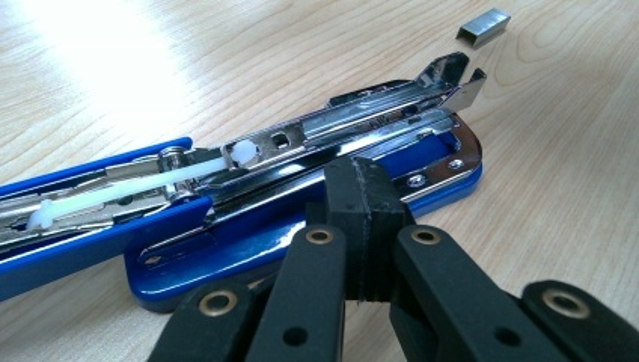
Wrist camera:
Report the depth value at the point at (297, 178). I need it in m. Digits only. 0.104
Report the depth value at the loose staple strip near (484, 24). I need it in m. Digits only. 0.191
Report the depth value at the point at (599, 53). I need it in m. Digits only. 0.192
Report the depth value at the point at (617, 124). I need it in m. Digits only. 0.160
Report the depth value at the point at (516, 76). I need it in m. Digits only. 0.177
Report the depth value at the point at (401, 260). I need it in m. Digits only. 0.064
